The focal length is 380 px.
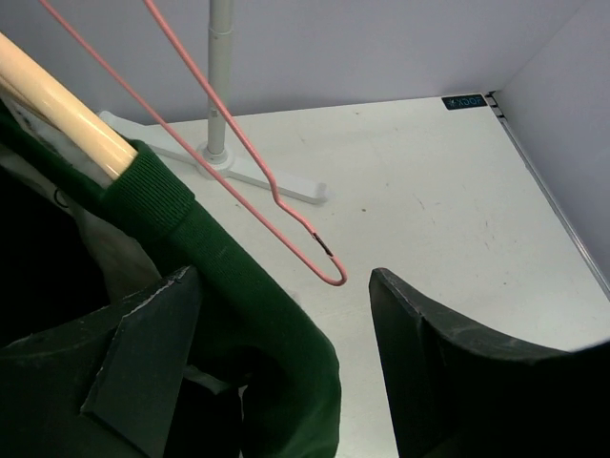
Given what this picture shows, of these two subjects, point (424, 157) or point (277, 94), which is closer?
point (277, 94)

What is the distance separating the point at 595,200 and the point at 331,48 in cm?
58.1

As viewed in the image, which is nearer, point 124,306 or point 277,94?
point 124,306

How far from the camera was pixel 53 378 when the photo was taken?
63 mm

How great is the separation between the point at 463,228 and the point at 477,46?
0.342m

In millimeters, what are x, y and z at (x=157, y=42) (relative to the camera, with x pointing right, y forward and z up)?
(-186, 493, 252)

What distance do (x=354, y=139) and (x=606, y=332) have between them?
0.545m

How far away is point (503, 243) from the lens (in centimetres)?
66.0

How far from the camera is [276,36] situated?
0.541 meters

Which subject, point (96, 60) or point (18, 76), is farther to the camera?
point (96, 60)

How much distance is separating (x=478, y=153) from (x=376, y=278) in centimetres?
70.6

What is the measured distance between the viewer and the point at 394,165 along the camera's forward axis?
0.677 meters

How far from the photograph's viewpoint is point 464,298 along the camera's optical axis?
1.960 ft

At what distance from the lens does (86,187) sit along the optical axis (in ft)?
0.427

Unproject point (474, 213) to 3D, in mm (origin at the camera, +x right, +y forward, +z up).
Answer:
(319, 674, 35)

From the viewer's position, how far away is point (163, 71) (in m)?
0.536

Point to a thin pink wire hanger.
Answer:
[277, 196]

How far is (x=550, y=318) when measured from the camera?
618 millimetres
